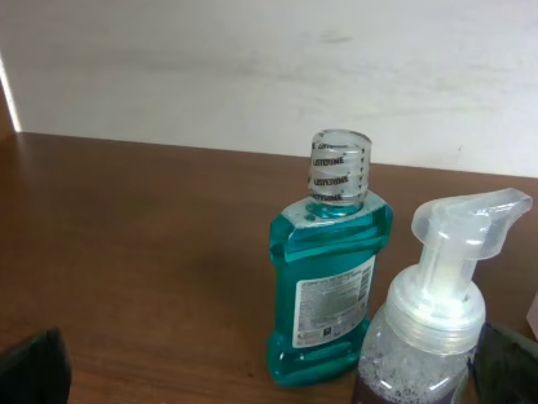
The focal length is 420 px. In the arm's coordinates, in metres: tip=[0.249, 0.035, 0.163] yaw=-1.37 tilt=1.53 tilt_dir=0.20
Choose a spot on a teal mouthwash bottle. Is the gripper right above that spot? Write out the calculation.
Teal mouthwash bottle: pixel (330, 229)
Spot straight below the gripper: below the picture
Gap right in the picture ≈ 0.031 m
Gap up in the picture ≈ 0.123 m
Picture right, in the arm's axes = (cos(yaw), sin(yaw)) = (cos(-1.37), sin(-1.37)) = (0.199, -0.980)
Picture up, in the arm's axes = (-sin(yaw), cos(yaw)) = (0.980, 0.199)
Move = gap right × picture right + gap up × picture up = 0.031 × (0.199, -0.980) + 0.123 × (0.980, 0.199) = (0.127, -0.006) m
New position = tip + move = (0.249, 0.035) + (0.127, -0.006) = (0.376, 0.029) m
Length of the move = √(0.127² + (-0.006)²) = 0.127 m
Lined up (within 0.02 m)? 0.127 ≥ 0.02, so no
